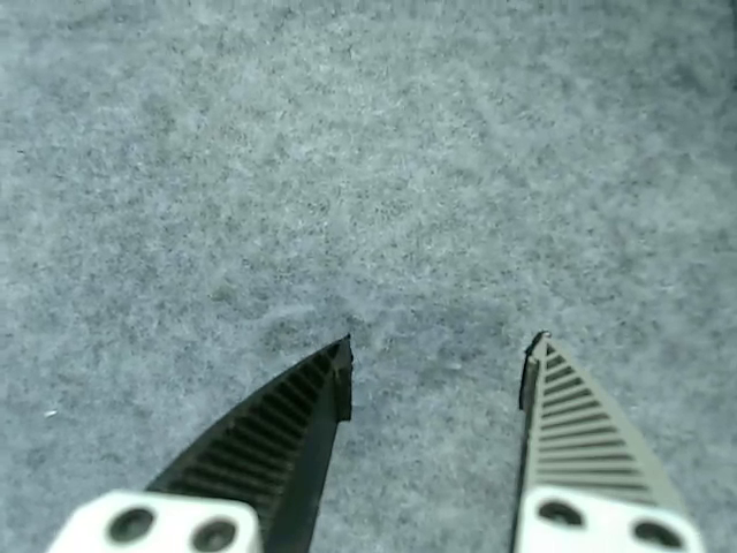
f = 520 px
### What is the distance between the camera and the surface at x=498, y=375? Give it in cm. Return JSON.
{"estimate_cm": 13.2}

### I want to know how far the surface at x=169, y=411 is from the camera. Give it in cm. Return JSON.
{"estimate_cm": 14.4}

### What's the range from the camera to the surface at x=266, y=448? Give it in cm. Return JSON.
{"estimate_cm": 9.4}

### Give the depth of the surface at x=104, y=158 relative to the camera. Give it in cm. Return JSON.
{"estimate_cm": 15.6}

